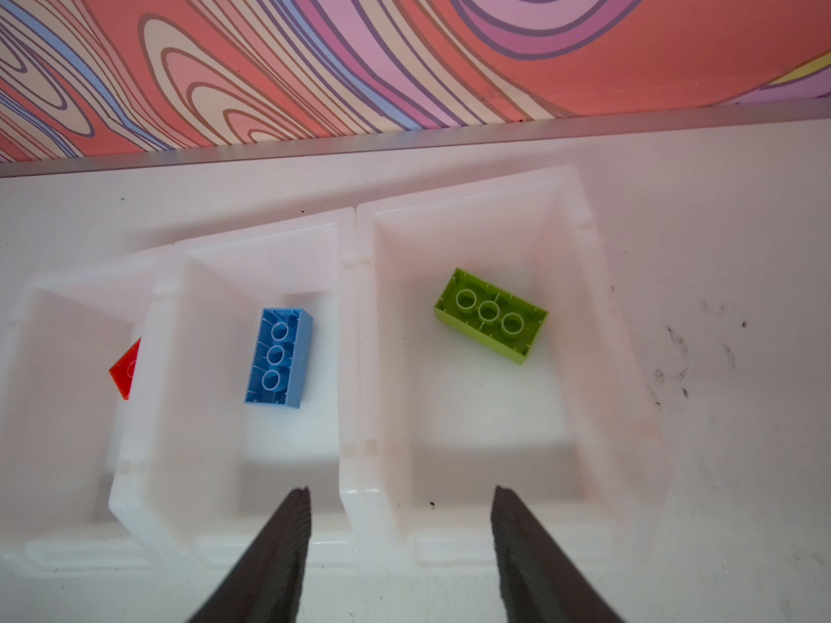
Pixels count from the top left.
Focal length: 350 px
**Question:** If you stood in front of the camera looking at it, would the blue lego at pixel (282,342) be on your right?
**Answer:** yes

**Question:** If the blue lego at pixel (282,342) tows the green brick at pixel (490,323) behind it, which way is the pair heading in the image, left or right?
**Answer:** left

**Question:** Counting everything to the gripper's left as seen by the camera, is the green brick at pixel (490,323) one of the things counted?
**Answer:** no

